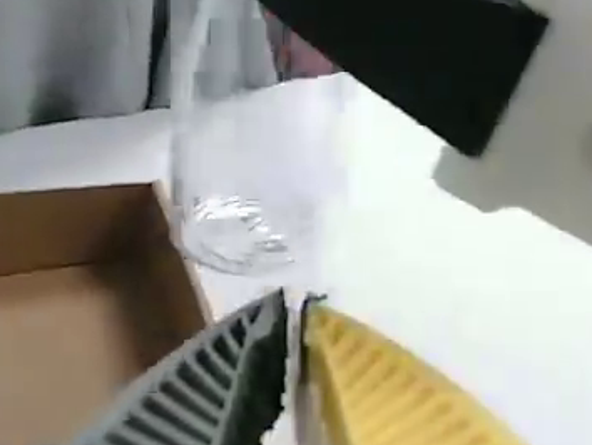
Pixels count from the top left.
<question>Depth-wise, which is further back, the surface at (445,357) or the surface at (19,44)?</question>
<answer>The more distant is the surface at (19,44).</answer>
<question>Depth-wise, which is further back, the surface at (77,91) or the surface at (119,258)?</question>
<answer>The more distant is the surface at (77,91).</answer>
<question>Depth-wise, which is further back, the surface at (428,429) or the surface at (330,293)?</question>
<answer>The more distant is the surface at (330,293).</answer>
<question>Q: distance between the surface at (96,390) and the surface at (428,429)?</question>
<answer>roughly 28.5 cm</answer>
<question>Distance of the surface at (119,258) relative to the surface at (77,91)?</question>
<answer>Looks like 16.4 cm.</answer>
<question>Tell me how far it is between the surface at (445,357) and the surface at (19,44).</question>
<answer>They're about 32.4 cm apart.</answer>
